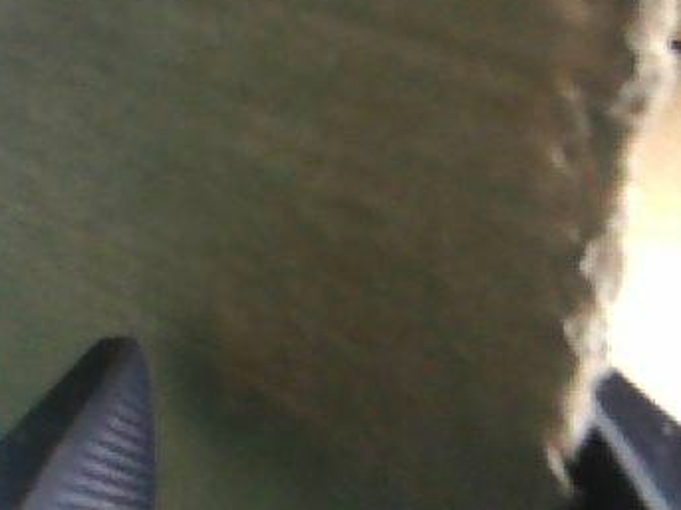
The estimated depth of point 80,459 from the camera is 9.2 centimetres.
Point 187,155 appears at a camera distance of 11.0 centimetres.
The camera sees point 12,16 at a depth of 11.7 centimetres.
